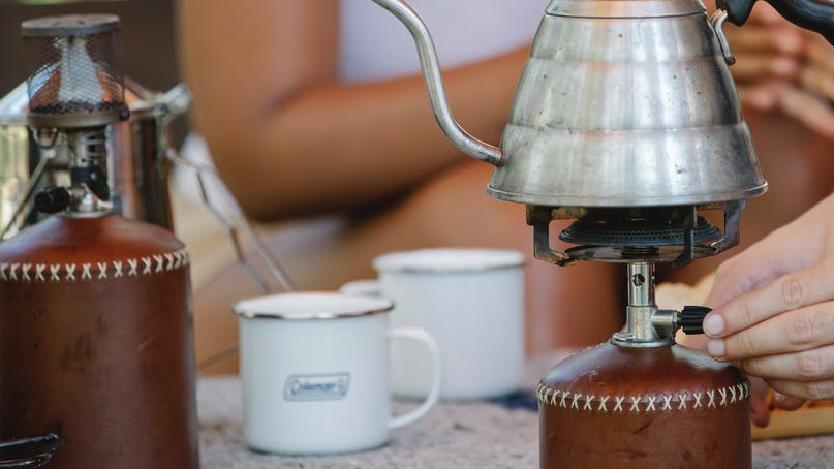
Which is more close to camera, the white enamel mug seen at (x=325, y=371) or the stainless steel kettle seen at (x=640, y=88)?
stainless steel kettle

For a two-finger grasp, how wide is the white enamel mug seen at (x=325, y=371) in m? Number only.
0.11

